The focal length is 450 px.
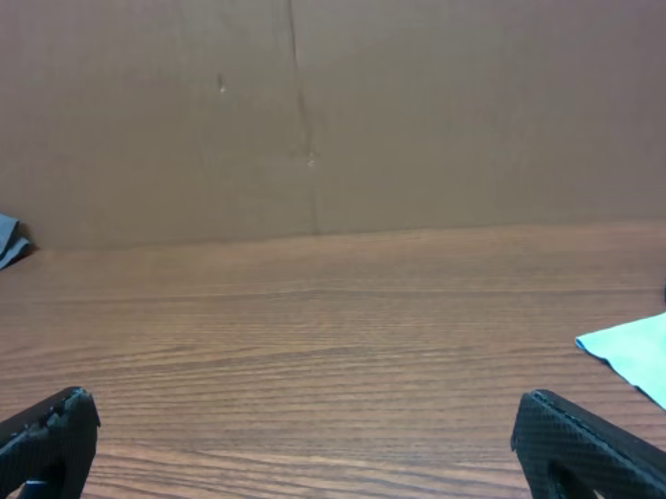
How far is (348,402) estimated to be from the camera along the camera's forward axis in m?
0.35

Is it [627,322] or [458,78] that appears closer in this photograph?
[627,322]

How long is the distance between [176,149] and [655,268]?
1.923 ft

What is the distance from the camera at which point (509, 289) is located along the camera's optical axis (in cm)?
47.6

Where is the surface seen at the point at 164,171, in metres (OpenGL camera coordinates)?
(-0.241, 0.112, -0.627)

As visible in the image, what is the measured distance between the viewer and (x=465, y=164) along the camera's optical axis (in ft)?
1.91

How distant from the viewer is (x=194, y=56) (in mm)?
553

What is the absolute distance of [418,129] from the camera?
56.8 cm

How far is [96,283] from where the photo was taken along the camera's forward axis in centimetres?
58.6

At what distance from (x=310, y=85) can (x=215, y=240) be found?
0.873ft

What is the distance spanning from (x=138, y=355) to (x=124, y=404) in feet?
0.22

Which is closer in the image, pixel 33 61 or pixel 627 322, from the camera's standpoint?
pixel 627 322

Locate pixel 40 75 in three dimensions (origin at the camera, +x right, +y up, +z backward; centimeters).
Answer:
(-39.6, 23.6, -58.1)

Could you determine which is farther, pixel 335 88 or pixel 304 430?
pixel 335 88

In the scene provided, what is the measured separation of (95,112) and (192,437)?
0.48 m

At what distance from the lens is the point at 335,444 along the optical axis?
1.042 ft

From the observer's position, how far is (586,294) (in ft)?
1.48

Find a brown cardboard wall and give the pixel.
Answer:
(310, 112)
